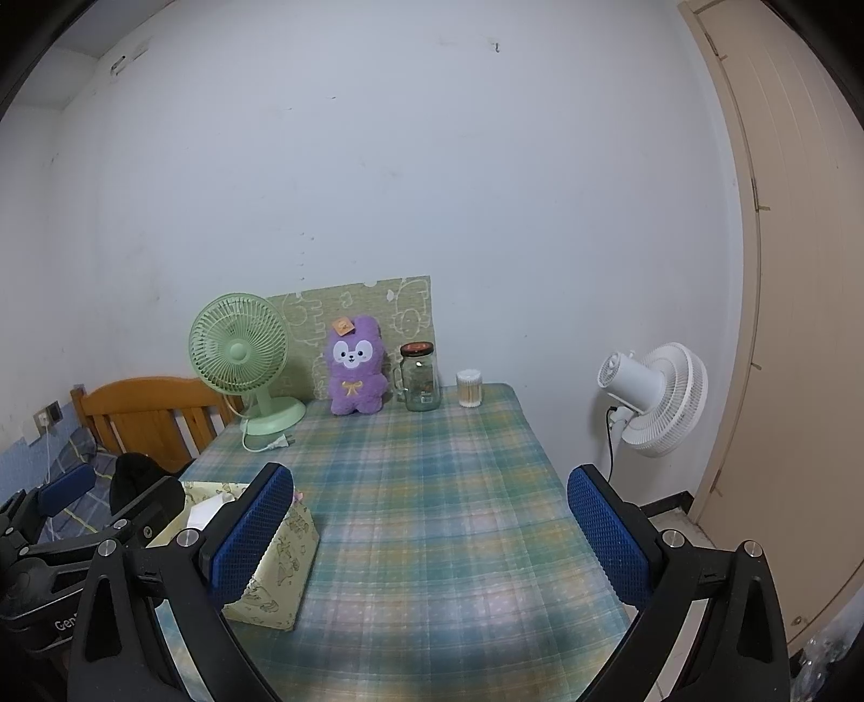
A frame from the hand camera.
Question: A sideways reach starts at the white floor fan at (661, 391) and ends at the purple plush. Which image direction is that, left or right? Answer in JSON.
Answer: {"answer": "left"}

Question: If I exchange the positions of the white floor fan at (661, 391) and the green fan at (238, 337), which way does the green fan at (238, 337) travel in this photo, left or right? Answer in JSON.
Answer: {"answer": "right"}

